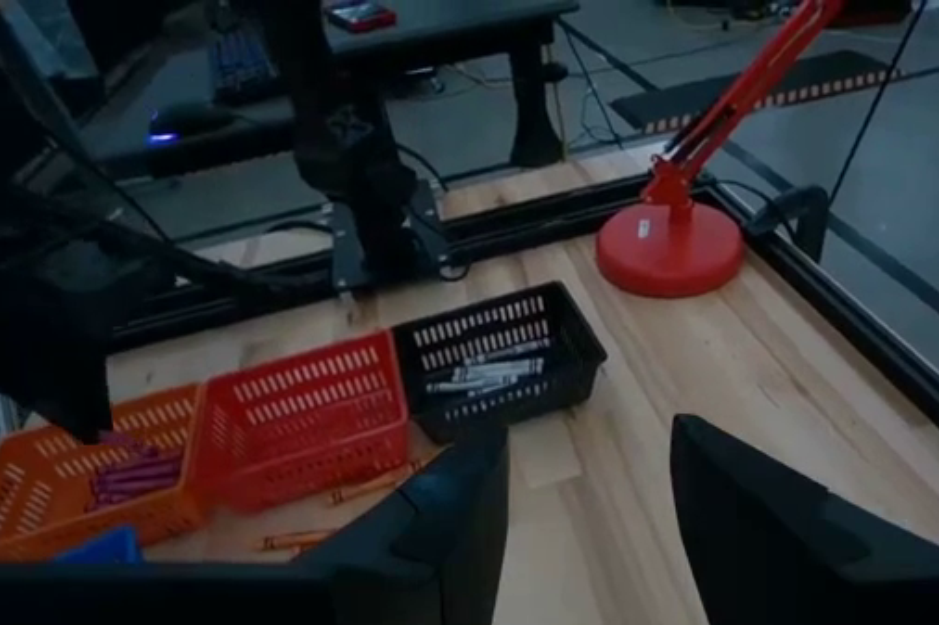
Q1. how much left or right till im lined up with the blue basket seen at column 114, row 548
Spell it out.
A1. eleven inches left

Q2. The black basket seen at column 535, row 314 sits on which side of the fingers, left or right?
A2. left

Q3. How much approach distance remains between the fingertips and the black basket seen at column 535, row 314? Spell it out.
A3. sixteen inches

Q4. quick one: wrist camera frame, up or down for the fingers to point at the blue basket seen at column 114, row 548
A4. down

